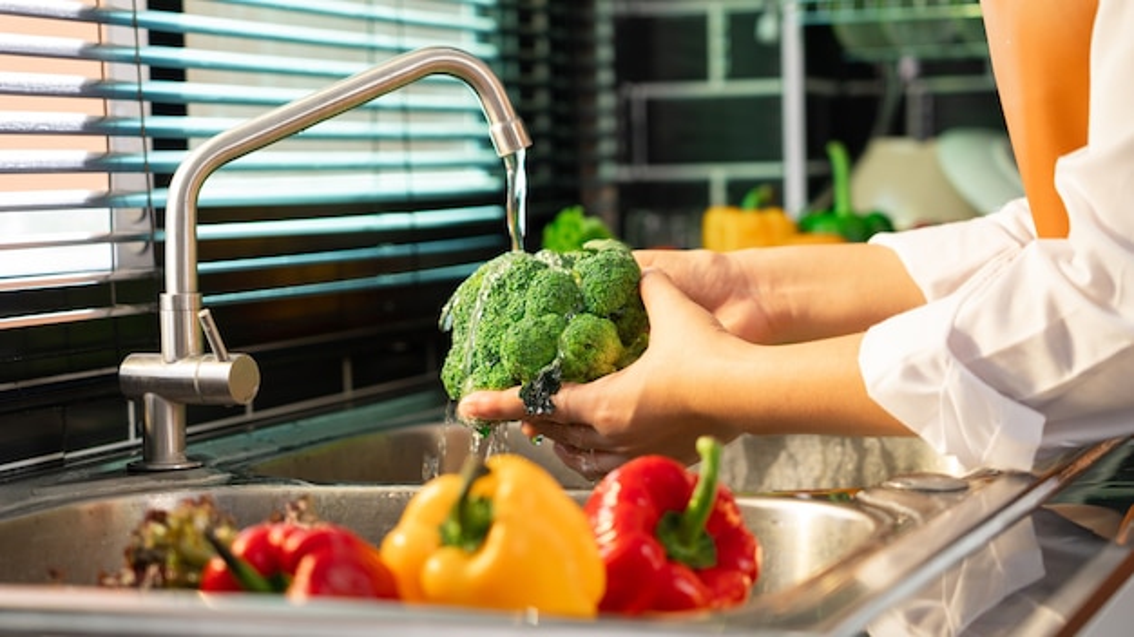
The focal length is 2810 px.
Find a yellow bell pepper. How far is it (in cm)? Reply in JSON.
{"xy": [497, 543], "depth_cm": 123.0}
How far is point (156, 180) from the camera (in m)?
1.85
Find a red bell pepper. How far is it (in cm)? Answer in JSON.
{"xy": [299, 563], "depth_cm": 125.1}
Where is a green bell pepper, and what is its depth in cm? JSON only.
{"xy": [843, 205], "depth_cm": 262.6}
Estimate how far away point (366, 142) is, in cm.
218.4
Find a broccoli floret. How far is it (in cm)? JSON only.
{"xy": [544, 323], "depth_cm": 168.3}
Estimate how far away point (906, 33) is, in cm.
286.3
